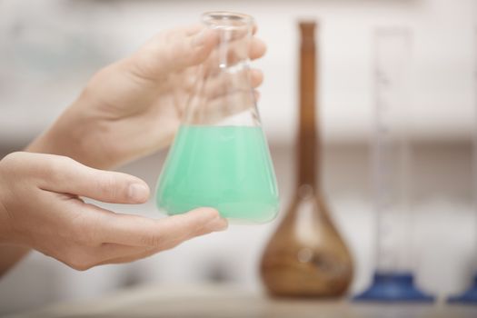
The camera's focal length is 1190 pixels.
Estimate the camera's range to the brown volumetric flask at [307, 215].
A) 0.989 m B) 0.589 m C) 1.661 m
A
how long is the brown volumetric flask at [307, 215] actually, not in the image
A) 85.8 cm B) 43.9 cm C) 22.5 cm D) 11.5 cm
C
